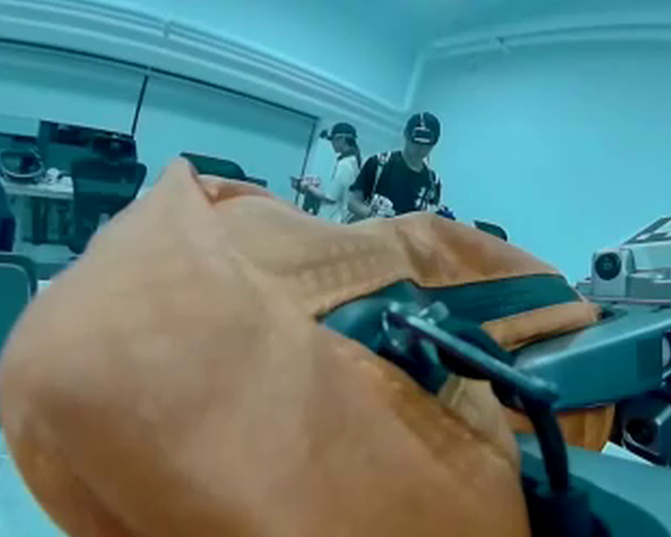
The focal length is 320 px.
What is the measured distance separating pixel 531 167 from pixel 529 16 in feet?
4.786

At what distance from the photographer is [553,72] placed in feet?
6.234

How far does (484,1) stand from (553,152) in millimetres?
1618

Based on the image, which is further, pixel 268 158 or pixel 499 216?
pixel 268 158

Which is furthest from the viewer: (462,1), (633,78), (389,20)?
(389,20)

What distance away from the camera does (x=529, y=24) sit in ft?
6.425

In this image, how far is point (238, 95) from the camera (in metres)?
3.183

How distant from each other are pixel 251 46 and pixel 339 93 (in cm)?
91.7

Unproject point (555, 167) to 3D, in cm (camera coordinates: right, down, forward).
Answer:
(150.1, -75.3, 187.5)

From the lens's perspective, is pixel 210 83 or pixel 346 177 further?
pixel 210 83

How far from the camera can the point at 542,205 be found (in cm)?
194.3

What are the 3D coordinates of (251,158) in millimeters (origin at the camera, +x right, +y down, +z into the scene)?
(-890, -1101, 3417)

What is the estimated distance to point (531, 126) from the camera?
2.046 meters

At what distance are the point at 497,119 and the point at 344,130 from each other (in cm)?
125.6

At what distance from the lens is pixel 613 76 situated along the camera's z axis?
150.2cm

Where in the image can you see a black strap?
[566, 529]

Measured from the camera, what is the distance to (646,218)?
1.342 metres

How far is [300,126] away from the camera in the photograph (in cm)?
347.8
